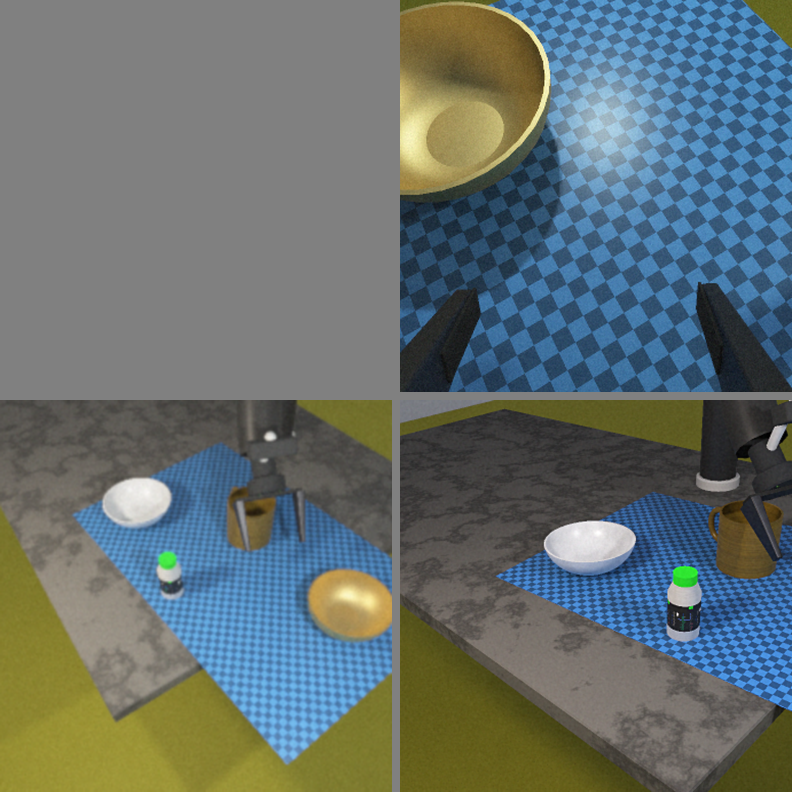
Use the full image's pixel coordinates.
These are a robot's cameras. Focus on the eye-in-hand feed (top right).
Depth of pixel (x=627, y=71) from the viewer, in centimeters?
approximately 29.9 cm
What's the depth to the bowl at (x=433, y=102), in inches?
approximately 11.6 in
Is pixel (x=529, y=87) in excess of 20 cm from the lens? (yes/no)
yes
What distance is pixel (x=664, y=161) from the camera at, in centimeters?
approximately 26.6 cm
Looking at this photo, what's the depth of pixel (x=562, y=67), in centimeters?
approximately 30.5 cm
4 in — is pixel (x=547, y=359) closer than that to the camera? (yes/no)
no
